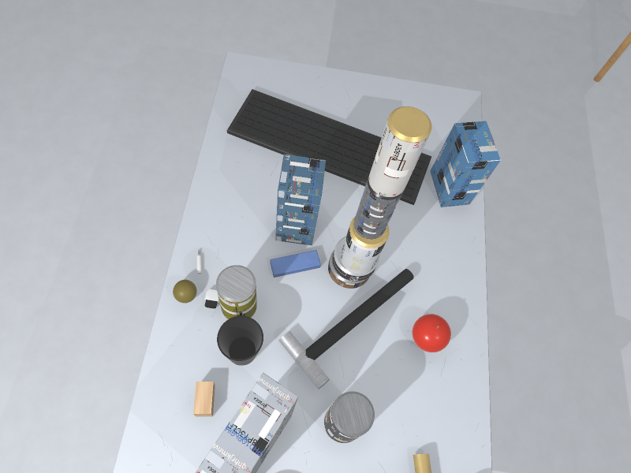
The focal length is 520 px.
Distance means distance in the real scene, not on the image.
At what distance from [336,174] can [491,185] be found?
1.073m

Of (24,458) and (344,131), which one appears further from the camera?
(24,458)

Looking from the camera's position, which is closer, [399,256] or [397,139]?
[397,139]

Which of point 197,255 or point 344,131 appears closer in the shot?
point 197,255

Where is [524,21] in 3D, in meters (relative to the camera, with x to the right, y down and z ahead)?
(0.967, -0.993, 2.407)

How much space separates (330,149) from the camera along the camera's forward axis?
112.9 cm

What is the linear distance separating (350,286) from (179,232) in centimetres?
35.2

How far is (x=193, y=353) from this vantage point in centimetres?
92.7

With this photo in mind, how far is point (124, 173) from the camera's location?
6.119 feet

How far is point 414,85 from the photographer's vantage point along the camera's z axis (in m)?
1.253

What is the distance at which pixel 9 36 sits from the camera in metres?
2.098

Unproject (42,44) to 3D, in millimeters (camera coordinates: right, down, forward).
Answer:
(-1099, -772, 2094)

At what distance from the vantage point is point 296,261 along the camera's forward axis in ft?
3.296

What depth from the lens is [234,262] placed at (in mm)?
1011

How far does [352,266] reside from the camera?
0.921 meters

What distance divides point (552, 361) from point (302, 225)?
3.814 feet

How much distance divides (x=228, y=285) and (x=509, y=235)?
52.81 inches
